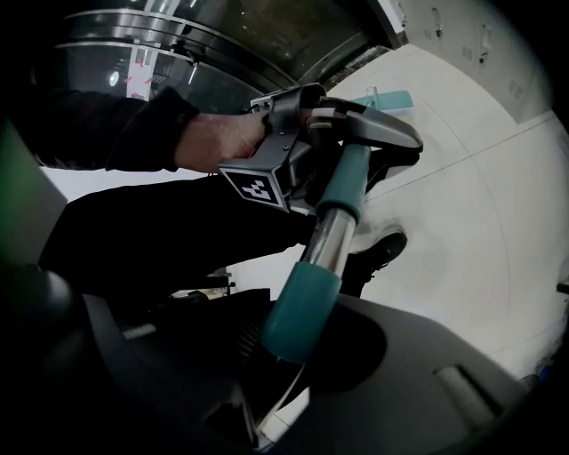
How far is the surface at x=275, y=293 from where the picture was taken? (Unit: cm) 90.7 centimetres
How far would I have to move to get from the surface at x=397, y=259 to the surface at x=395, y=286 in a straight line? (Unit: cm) 10.5 centimetres
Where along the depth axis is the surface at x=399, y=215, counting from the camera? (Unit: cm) 43.2 centimetres
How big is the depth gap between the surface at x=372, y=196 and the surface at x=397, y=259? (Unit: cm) 9.8 centimetres
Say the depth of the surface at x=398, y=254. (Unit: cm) 40.5 centimetres
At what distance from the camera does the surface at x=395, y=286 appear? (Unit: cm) 40.8 centimetres
